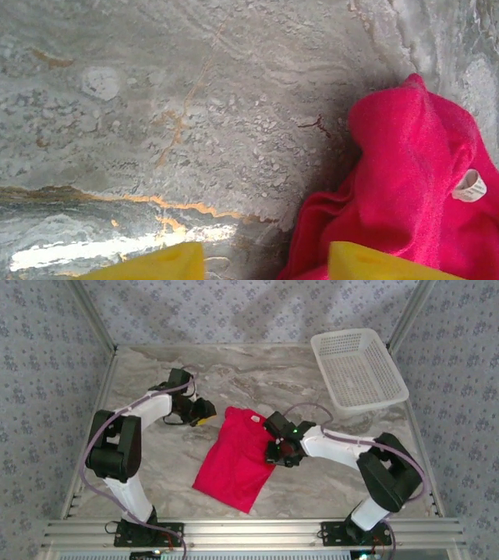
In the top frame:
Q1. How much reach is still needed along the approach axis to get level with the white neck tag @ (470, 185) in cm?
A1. Estimated 9.3cm.

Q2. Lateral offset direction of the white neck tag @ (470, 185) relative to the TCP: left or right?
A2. I'm going with right.

